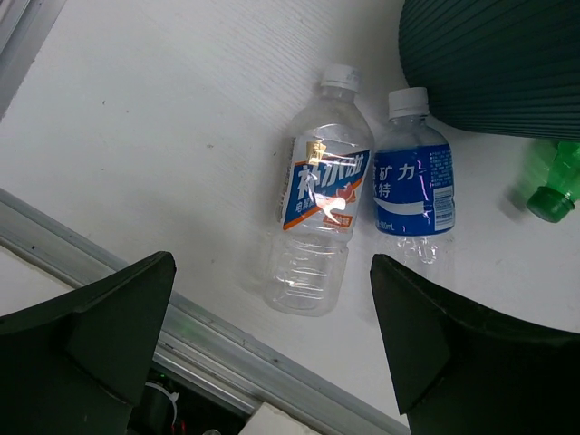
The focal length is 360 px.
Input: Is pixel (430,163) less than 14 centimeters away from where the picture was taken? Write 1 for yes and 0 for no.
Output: 0
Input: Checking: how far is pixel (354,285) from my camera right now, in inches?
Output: Roughly 13.8 inches.
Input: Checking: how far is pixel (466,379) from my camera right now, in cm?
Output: I'd say 7.1 centimeters.
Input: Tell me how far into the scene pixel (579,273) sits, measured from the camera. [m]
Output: The depth is 0.365 meters.
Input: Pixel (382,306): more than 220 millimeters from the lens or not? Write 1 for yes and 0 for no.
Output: 0
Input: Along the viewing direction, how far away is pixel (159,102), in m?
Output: 0.302 meters.
